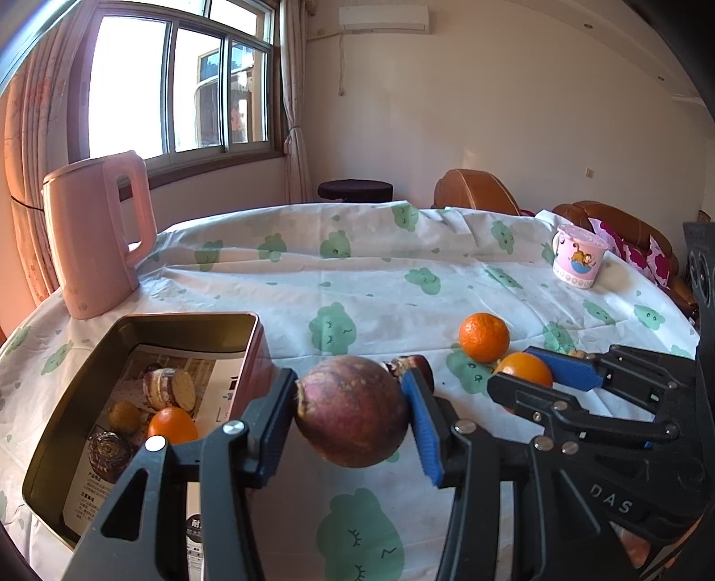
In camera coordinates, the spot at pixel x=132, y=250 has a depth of 300 millimetres.
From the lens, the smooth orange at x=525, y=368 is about 127 millimetres away.
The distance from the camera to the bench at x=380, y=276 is 340 millimetres.
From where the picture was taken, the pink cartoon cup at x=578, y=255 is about 316 millimetres away.
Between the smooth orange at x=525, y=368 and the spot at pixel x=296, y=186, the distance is 2339 millimetres.
